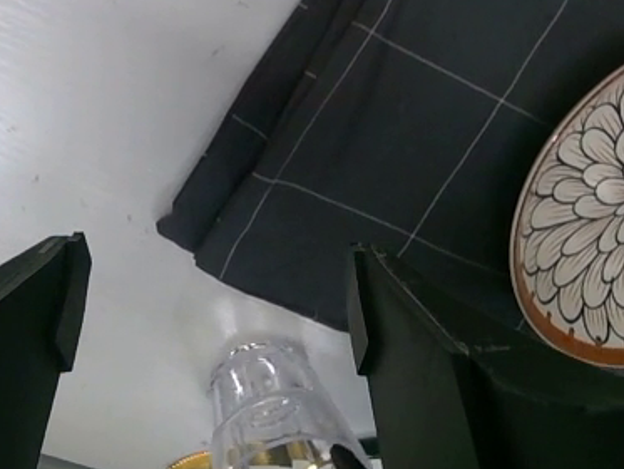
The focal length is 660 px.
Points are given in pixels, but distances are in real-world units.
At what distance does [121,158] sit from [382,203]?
143 mm

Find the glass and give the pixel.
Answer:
(265, 444)

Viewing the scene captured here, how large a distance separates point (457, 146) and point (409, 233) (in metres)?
0.056

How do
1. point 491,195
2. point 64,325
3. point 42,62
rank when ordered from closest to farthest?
1. point 64,325
2. point 42,62
3. point 491,195

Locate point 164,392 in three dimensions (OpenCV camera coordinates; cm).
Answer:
(-9.0, 9.6, 40.1)

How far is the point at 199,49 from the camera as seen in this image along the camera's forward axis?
12.06 inches

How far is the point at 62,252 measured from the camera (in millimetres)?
137

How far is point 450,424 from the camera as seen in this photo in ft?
0.282

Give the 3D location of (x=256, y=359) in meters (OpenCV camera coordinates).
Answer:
(-0.032, 0.071, 0.381)

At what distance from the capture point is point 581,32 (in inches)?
13.71

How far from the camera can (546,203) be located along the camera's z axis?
0.384m

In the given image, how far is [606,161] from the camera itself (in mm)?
384

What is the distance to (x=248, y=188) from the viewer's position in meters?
0.331

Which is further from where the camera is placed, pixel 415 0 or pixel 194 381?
pixel 194 381

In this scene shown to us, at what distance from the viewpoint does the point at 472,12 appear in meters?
0.328

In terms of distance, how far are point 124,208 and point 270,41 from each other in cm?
11.4

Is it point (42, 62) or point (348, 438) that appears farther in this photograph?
point (348, 438)

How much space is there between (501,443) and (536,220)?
331mm
